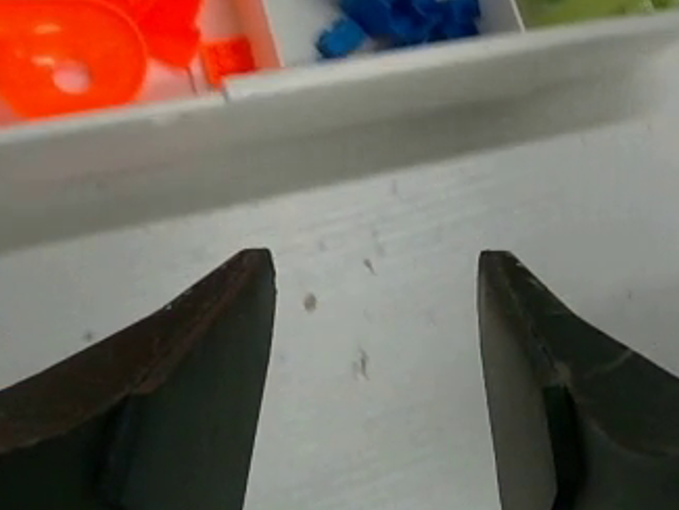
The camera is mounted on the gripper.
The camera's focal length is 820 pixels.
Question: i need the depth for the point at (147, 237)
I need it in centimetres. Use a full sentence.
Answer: From where the picture was taken, the point at (147, 237) is about 27.4 centimetres away.

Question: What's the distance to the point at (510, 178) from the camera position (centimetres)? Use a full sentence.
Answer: Measured from the camera, the point at (510, 178) is 30.7 centimetres away.

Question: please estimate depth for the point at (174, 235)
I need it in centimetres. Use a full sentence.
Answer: The camera sees the point at (174, 235) at a depth of 27.6 centimetres.

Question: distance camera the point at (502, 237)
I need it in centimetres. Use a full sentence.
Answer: The distance from the camera to the point at (502, 237) is 30.1 centimetres.

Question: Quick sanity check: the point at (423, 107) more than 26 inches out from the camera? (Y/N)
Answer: N

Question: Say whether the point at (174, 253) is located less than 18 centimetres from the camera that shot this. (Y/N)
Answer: N

